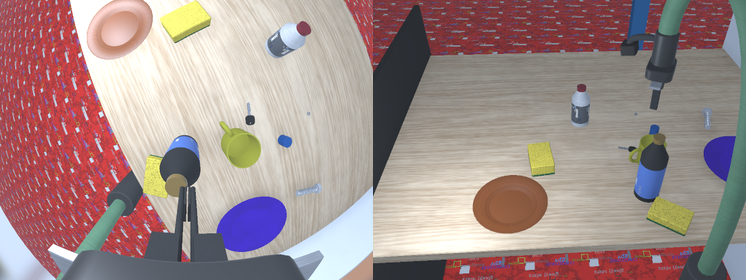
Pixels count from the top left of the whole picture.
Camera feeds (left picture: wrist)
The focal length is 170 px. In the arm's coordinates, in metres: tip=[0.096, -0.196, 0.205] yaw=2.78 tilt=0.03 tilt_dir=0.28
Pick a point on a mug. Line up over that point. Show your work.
Mug: pixel (240, 146)
Where the gripper would land: (190, 153)
Offset right in the image: about 0.125 m
Offset up in the image: about -0.020 m (measured in the arm's xy plane; from this camera angle, the point appears above the landing spot)
Image right, in the arm's axes = (cos(yaw), sin(yaw)) = (cos(2.78), sin(2.78)) = (-0.935, 0.354)
Image up, in the arm's axes = (-sin(yaw), cos(yaw)) = (-0.354, -0.935)
Move = offset right * image right + offset up * image up = 0.125 * (-0.935, 0.354) + (-0.020) * (-0.354, -0.935) = (-0.110, 0.063) m
Target = tip + move = (0.096, -0.196) + (-0.110, 0.063) = (-0.014, -0.133) m
Length of the move = sqrt((-0.110)^2 + 0.063^2) = 0.127 m
Already lined up (within 0.02 m)? 0.127 >= 0.02, so no
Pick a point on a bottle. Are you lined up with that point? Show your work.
Bottle: pixel (181, 164)
Where the gripper would land: (190, 153)
Offset right in the image: about -0.013 m
Offset up in the image: about -0.010 m
Image right, in the arm's axes = (cos(yaw), sin(yaw)) = (cos(2.78), sin(2.78)) = (-0.935, 0.354)
Image up, in the arm's axes = (-sin(yaw), cos(yaw)) = (-0.354, -0.935)
Move = offset right * image right + offset up * image up = -0.013 * (-0.935, 0.354) + (-0.010) * (-0.354, -0.935) = (0.016, 0.005) m
Target = tip + move = (0.096, -0.196) + (0.016, 0.005) = (0.112, -0.191) m
Length of the move = sqrt(0.016^2 + 0.005^2) = 0.017 m
Lined up (within 0.02 m)? 0.017 < 0.02, so yes
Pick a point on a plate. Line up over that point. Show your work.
Plate: pixel (252, 223)
Where the gripper would land: (190, 153)
Offset right in the image: about 0.205 m
Offset up in the image: about -0.274 m
Image right, in the arm's axes = (cos(yaw), sin(yaw)) = (cos(2.78), sin(2.78)) = (-0.935, 0.354)
Image up, in the arm's axes = (-sin(yaw), cos(yaw)) = (-0.354, -0.935)
Move = offset right * image right + offset up * image up = 0.205 * (-0.935, 0.354) + (-0.274) * (-0.354, -0.935) = (-0.095, 0.329) m
Target = tip + move = (0.096, -0.196) + (-0.095, 0.329) = (0.001, 0.133) m
Length of the move = sqrt((-0.095)^2 + 0.329^2) = 0.342 m
Already lined up (within 0.02 m)? 0.342 >= 0.02, so no
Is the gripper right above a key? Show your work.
Key: pixel (249, 117)
Where the gripper would land: (190, 153)
Offset right in the image: about 0.144 m
Offset up in the image: about 0.055 m
Image right, in the arm's axes = (cos(yaw), sin(yaw)) = (cos(2.78), sin(2.78)) = (-0.935, 0.354)
Image up, in the arm's axes = (-sin(yaw), cos(yaw)) = (-0.354, -0.935)
Move = offset right * image right + offset up * image up = 0.144 * (-0.935, 0.354) + 0.055 * (-0.354, -0.935) = (-0.154, 0.000) m
Target = tip + move = (0.096, -0.196) + (-0.154, 0.000) = (-0.058, -0.196) m
Length of the move = sqrt((-0.154)^2 + 0.000^2) = 0.154 m
Lined up (within 0.02 m)? 0.154 >= 0.02, so no
